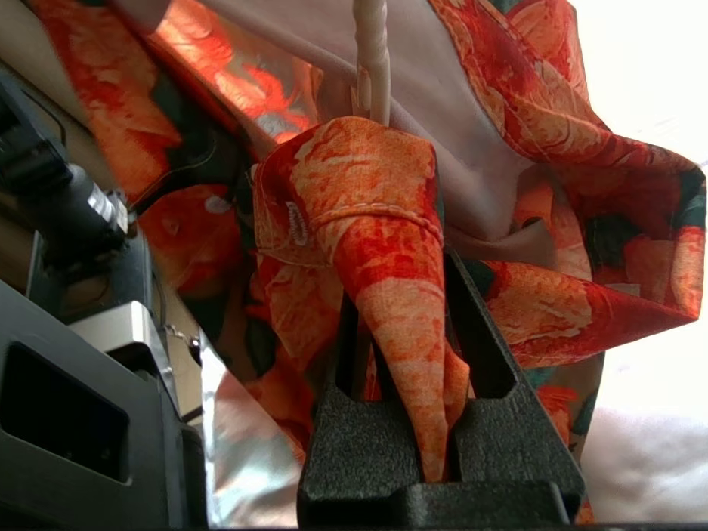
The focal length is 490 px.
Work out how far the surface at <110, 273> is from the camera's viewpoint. 58 centimetres
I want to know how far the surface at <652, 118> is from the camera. 42 centimetres
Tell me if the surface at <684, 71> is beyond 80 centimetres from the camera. No
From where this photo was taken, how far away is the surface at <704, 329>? 32 centimetres
